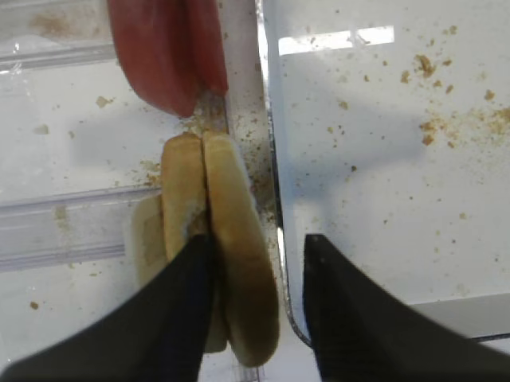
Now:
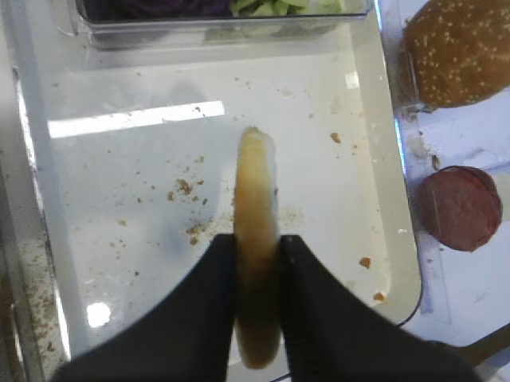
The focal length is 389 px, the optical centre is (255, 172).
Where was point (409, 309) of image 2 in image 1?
out of view
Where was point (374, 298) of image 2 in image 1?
out of view
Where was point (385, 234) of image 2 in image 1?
out of view
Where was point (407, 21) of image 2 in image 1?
out of view
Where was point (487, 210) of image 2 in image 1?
out of view
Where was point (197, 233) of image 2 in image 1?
[433, 130]
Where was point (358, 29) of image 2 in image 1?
out of view
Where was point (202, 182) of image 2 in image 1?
[449, 62]
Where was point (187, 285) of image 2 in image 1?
on the gripper
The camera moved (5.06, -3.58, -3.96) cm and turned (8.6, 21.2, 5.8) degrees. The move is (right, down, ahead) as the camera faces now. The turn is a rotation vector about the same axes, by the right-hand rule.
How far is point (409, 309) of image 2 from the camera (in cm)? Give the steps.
In image 1: out of view, so can't triangulate
Depth by eye ≈ 31.2 cm
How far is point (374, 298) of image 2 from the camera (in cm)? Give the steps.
In image 1: out of view, so can't triangulate
Depth by eye ≈ 32.3 cm
